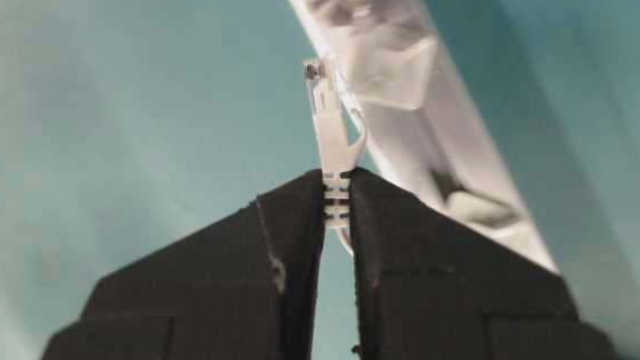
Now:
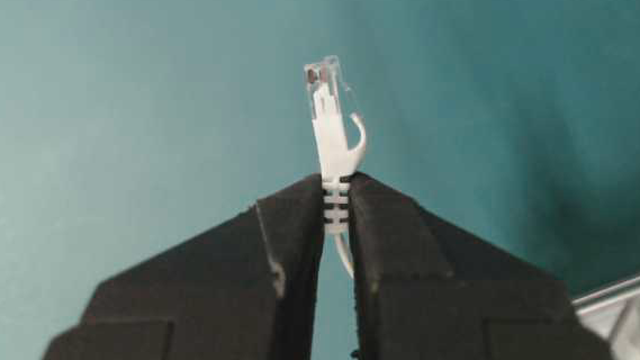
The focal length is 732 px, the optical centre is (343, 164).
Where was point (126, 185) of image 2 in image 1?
out of view
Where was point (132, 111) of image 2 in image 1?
out of view
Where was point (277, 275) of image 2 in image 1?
on the gripper
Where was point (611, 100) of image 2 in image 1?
out of view
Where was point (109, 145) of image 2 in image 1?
out of view
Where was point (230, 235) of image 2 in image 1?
on the gripper
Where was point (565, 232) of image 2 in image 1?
out of view
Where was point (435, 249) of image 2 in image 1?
on the gripper
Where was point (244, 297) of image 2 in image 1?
on the gripper
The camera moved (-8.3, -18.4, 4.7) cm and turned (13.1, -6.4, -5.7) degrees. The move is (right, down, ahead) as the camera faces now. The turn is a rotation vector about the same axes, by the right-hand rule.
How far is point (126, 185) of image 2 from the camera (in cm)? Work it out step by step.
Same point in image 1: out of view, so can't triangulate
Estimated depth ~ 24.0 cm
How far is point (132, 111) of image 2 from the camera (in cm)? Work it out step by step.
Same point in image 1: out of view, so can't triangulate
Estimated depth ~ 24.3 cm
